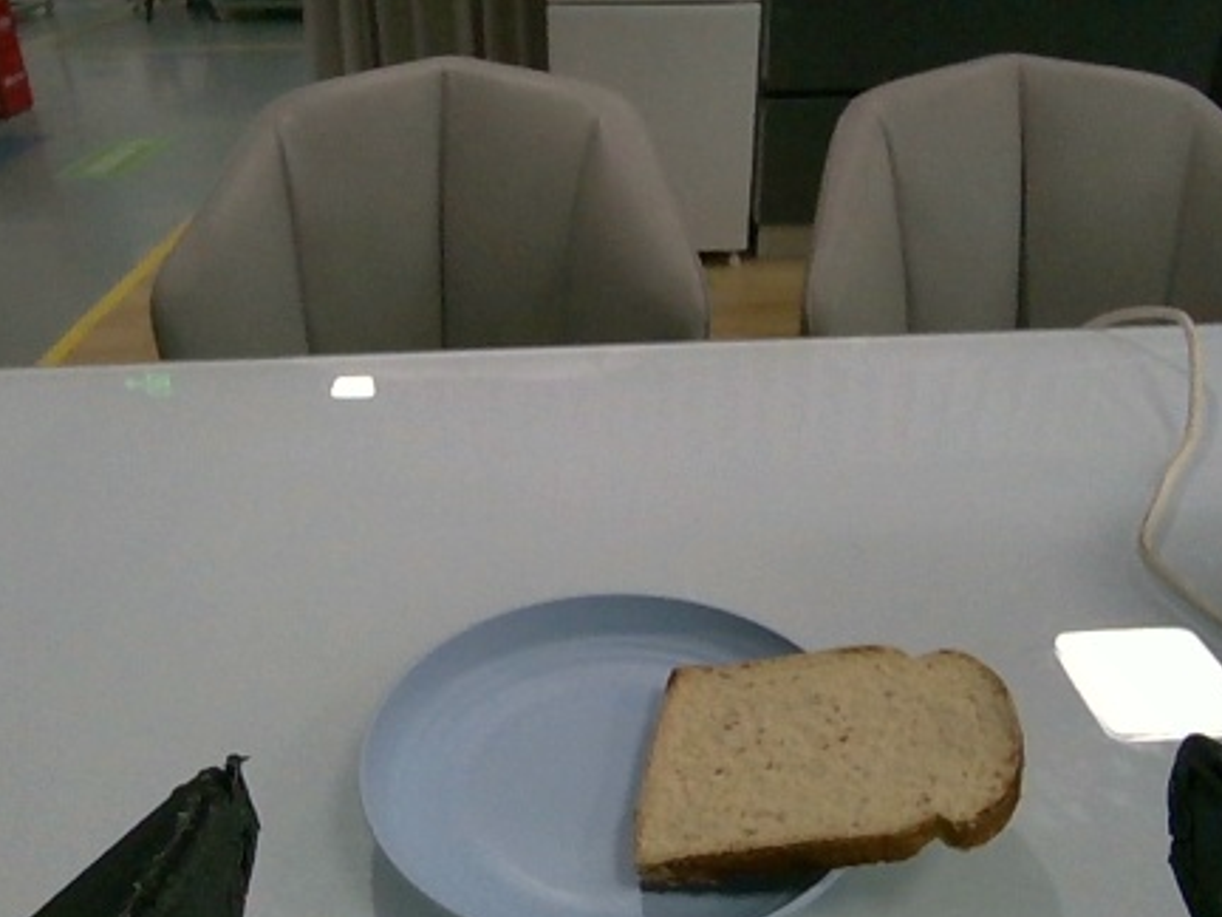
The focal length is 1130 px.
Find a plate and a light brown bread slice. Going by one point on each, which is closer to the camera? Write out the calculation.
Plate: at (504, 751), depth ≈ 46.8 cm
Light brown bread slice: at (813, 762), depth ≈ 40.3 cm
Comparison: 40.3 < 46.8
Closer to the camera: light brown bread slice
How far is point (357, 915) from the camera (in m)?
0.397
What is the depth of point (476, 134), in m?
1.010
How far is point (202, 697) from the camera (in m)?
0.506
